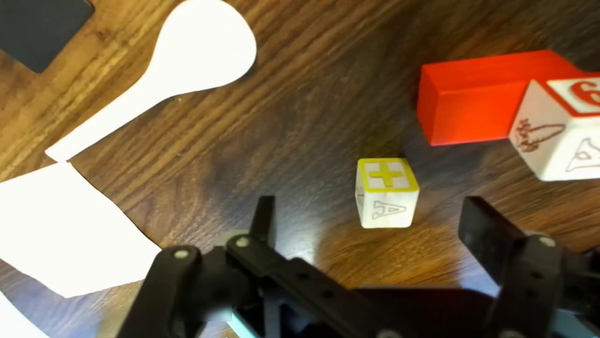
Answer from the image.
How far does the red block at <476, 103> lie from the point of view of this shot?
A. 31.8 cm
B. 69.1 cm
C. 14.6 cm
D. 6.7 cm
-> C
If you measured straight from the spot at <259, 141> to the red block at <476, 103> with a ruler, what would you get?
A. 6.0 cm
B. 11.1 cm
-> B
Determine the additional camera distance of the spot at <97, 261> over the spot at <377, 87>.
A. 9.8 cm
B. 18.6 cm
-> A
the camera and the spot at <136, 305> more than 4 cm apart?
A. No
B. Yes
-> B
Which is the closer of the two, the spot at <259, 141> or the spot at <101, 266>?
A. the spot at <259, 141>
B. the spot at <101, 266>
-> A
Could you work out the distance between the spot at <136, 305> and the spot at <377, 87>?
A. 23.8 cm
B. 14.0 cm
C. 40.5 cm
-> B
From this vantage point, how far off is the spot at <193, 262>?
A. 17.2 cm
B. 10.3 cm
-> B
